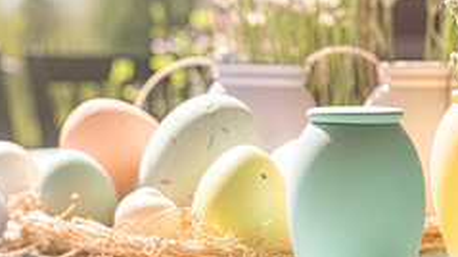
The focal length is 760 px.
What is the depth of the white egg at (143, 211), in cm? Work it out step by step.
Edges: (114, 219), (181, 219)
Physical size ≈ 6.9 cm
Size in the image = 181 − 114 = 67 px
Distance from the camera = focal length × physical size / size in the image = 760 × 6.9 / 67 = 78.3 cm
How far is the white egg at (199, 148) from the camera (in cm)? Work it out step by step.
Edges: (139, 187), (243, 103)
Physical size ≈ 15.7 cm
Size in the image = √((243 − 139)² + (187 − 103)²) = 134 px
Distance from the camera = focal length × physical size / size in the image = 760 × 15.7 / 134 = 89.0 cm
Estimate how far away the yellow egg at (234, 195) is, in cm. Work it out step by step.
Edges: (245, 145), (245, 242)
Physical size ≈ 9.3 cm
Size in the image = 242 − 145 = 97 px
Distance from the camera = focal length × physical size / size in the image = 760 × 9.3 / 97 = 72.9 cm
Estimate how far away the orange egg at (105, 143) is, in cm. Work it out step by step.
Edges: (62, 125), (137, 187)
Physical size ≈ 13.1 cm
Size in the image = √((137 − 62)² + (187 − 125)²) = 97 px
Distance from the camera = focal length × physical size / size in the image = 760 × 13.1 / 97 = 102.6 cm
